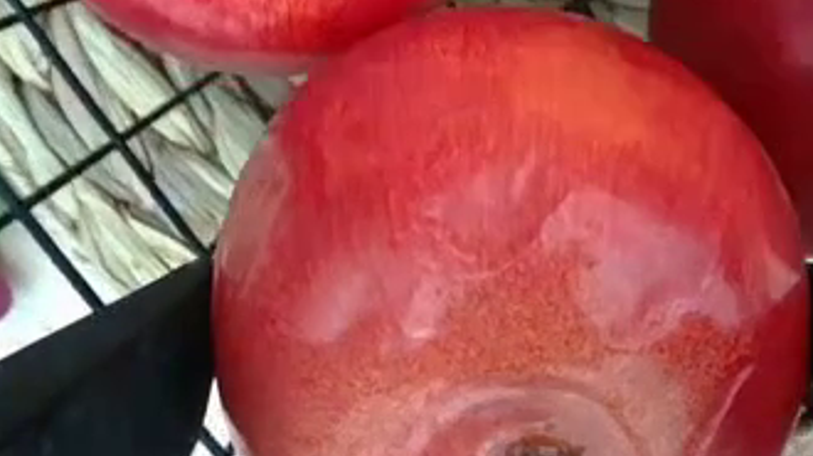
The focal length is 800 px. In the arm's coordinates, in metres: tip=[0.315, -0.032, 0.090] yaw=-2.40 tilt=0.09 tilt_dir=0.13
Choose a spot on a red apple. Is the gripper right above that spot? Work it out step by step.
Red apple: pixel (506, 299)
Where the gripper would land: (517, 292)
Offset right in the image: about -0.001 m
Offset up in the image: about 0.015 m
Image right, in the arm's axes = (cos(yaw), sin(yaw)) = (cos(-2.40), sin(-2.40)) = (-0.737, -0.675)
Image up, in the arm's axes = (-sin(yaw), cos(yaw)) = (0.675, -0.737)
Move = offset right * image right + offset up * image up = -0.001 * (-0.737, -0.675) + 0.015 * (0.675, -0.737) = (0.011, -0.010) m
New position = tip + move = (0.315, -0.032) + (0.011, -0.010) = (0.326, -0.042) m
Distance to move = sqrt(0.011^2 + (-0.010)^2) = 0.015 m
Lined up (within 0.02 m)? 0.015 < 0.02, so yes
